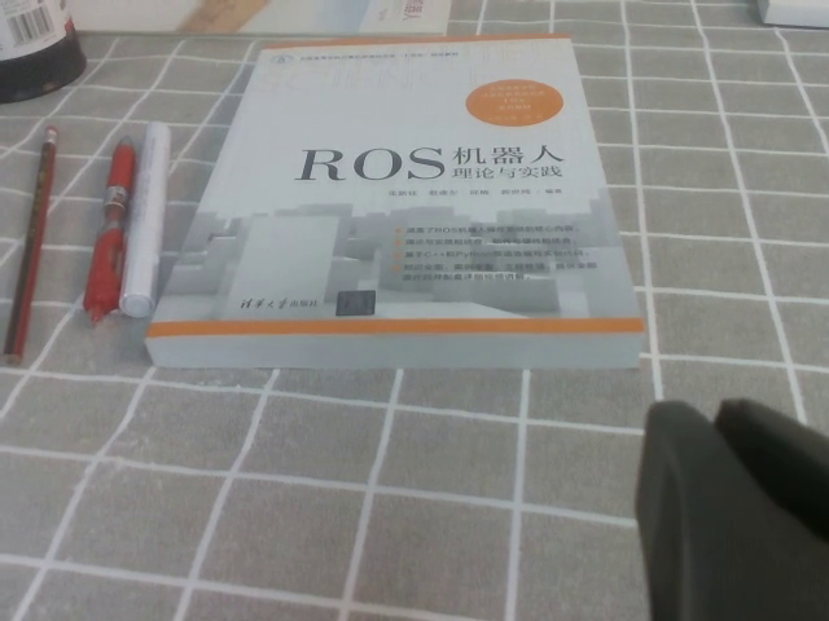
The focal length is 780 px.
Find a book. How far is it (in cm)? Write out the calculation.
Position in the image: (389, 194)
Opposite edges: (200, 203), (609, 203)
Size in pixels = 609 - 200 = 409 px
Real size ≈ 18.5 cm
Depth = focal length · real size / size in pixels = 780 · 18.5 / 409 = 35.3 cm
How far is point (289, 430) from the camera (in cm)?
28.1
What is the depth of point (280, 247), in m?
0.333
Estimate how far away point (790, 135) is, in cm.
41.2
